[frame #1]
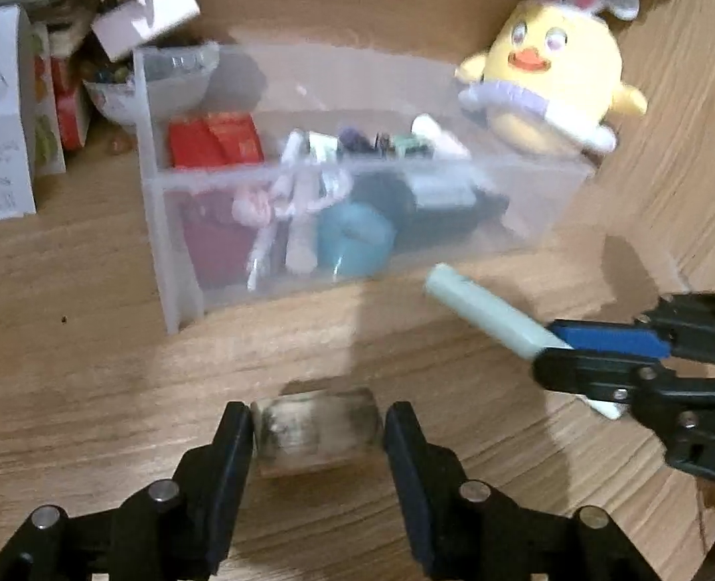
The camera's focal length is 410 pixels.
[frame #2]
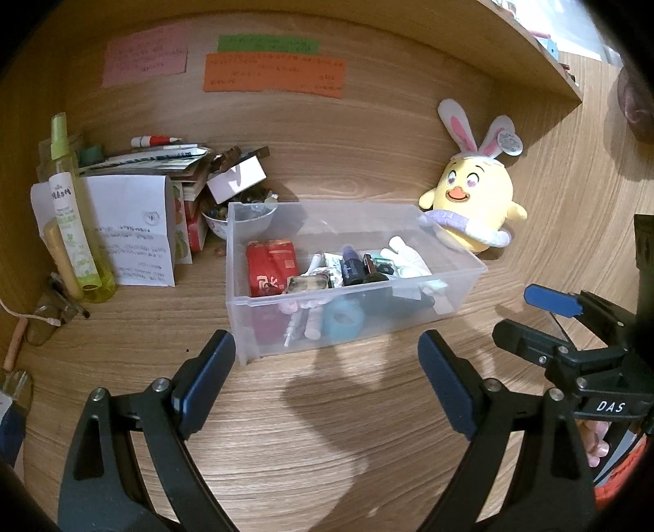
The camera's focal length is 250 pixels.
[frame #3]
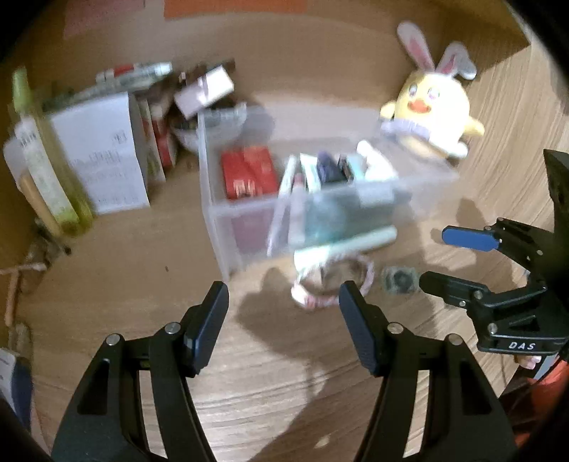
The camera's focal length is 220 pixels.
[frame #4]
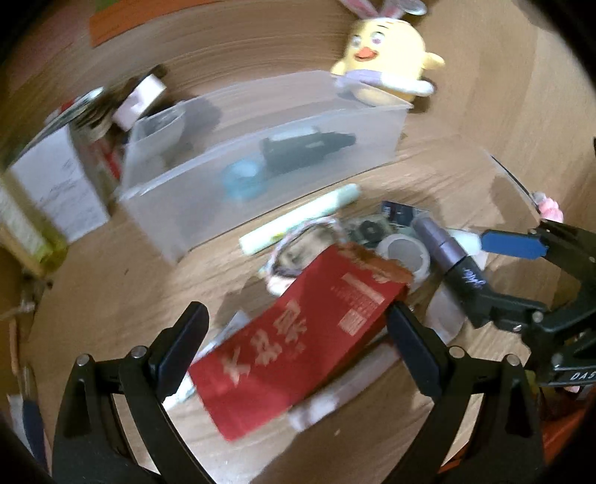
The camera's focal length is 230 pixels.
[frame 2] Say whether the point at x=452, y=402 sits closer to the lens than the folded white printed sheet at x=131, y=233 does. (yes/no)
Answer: yes
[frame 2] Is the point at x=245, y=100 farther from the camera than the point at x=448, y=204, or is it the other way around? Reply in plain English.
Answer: Of the two, the point at x=245, y=100 and the point at x=448, y=204, the farther is the point at x=448, y=204.
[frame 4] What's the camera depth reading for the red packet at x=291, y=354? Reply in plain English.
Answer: The z-distance from the camera to the red packet at x=291, y=354 is 10.2 centimeters.
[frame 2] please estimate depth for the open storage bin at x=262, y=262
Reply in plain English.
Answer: The distance from the camera to the open storage bin at x=262, y=262 comes out to 27.4 centimeters.
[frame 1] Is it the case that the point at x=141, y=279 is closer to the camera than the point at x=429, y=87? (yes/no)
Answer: yes
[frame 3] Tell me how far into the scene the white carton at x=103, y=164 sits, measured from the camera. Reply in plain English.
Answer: The distance from the camera to the white carton at x=103, y=164 is 16.5 centimeters.
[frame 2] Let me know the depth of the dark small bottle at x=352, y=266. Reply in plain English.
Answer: From where the picture was taken, the dark small bottle at x=352, y=266 is about 28.5 centimeters away.
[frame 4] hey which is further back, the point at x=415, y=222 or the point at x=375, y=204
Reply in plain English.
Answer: Given the point at x=415, y=222 and the point at x=375, y=204, the farther one from the lens is the point at x=375, y=204.
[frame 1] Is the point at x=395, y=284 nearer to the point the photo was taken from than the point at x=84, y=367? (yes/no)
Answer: no
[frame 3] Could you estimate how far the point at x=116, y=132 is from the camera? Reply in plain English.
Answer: The depth of the point at x=116, y=132 is 14.6 centimeters.
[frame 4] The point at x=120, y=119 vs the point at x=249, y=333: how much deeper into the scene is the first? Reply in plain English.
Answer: The range offset of the point at x=120, y=119 beyond the point at x=249, y=333 is 7.7 centimeters.
